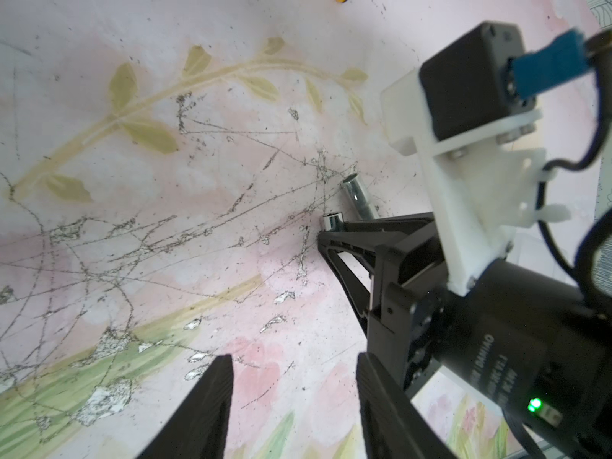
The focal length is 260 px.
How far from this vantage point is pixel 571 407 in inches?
3.61

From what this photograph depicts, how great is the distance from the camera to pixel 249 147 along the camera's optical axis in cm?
17.6

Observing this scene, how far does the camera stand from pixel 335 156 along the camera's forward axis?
21.3 cm

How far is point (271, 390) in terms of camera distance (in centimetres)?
19.5

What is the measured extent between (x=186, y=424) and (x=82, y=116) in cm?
15.0

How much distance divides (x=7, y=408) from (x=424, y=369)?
0.209 m

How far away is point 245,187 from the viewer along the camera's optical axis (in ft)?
0.577

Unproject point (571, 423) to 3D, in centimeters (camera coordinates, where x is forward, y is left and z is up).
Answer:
(9.2, -8.9, -6.1)

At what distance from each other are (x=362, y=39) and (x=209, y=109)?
0.489ft

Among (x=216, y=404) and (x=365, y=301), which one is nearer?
(x=216, y=404)

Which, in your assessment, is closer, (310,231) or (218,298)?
(218,298)

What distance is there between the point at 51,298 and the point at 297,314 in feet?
0.486

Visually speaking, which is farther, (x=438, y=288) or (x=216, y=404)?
(x=438, y=288)

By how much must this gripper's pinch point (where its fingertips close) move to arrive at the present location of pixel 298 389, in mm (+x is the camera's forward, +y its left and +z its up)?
(111, 2, -70)

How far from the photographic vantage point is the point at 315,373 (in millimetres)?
215

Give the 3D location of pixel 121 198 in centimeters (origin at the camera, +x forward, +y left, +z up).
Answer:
(14.0, 10.5, 1.7)

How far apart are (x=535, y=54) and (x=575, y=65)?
0.011 m

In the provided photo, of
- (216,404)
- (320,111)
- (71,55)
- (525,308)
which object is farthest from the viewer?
(320,111)

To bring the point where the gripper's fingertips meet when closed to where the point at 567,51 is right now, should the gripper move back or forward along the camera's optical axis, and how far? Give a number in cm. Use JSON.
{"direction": "back", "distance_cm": 1.7}

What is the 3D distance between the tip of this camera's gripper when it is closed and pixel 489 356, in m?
0.078

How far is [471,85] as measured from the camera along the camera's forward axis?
8.9cm

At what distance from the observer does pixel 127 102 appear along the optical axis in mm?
139

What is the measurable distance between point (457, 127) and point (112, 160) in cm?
16.8

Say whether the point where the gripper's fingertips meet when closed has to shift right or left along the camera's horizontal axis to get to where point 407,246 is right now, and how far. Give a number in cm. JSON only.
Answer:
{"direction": "right", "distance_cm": 5.3}

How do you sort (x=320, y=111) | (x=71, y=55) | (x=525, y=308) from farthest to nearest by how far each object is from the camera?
(x=320, y=111) > (x=71, y=55) > (x=525, y=308)

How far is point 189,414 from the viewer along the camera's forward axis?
0.216 feet

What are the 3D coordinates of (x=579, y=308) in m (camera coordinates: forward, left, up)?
(0.100, -0.100, -0.027)
